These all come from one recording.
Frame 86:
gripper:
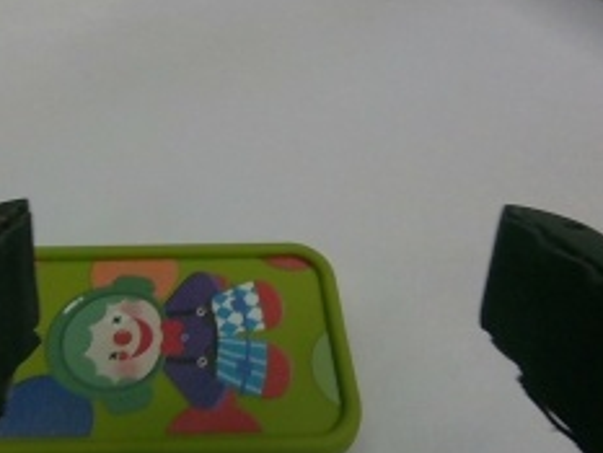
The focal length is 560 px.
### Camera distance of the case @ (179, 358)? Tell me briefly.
About 17.3 cm.

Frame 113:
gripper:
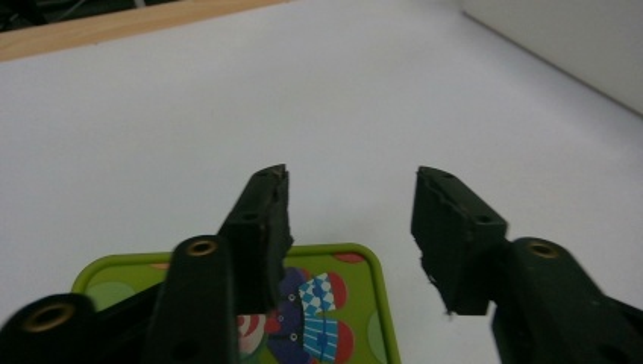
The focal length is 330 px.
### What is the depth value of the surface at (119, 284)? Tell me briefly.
The depth is 15.9 cm.

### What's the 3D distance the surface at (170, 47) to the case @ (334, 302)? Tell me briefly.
roughly 27.4 cm

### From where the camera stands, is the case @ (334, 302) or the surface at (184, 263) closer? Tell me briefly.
The nearer one is the surface at (184, 263).

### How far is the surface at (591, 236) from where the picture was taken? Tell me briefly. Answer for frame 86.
Close to 9.0 cm.

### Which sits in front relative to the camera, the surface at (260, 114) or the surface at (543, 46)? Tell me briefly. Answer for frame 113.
The surface at (260, 114).

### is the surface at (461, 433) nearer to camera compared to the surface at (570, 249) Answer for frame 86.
No.

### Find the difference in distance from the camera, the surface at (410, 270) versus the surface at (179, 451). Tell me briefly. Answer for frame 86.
6.6 cm farther.

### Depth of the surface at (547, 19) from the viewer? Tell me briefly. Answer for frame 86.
36.1 cm, roughly.

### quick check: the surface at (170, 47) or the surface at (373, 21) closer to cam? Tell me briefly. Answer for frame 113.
The surface at (170, 47), I think.

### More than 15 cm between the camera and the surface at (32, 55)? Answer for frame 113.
Yes.

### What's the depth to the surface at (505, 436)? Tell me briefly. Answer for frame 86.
I'd say 18.8 cm.

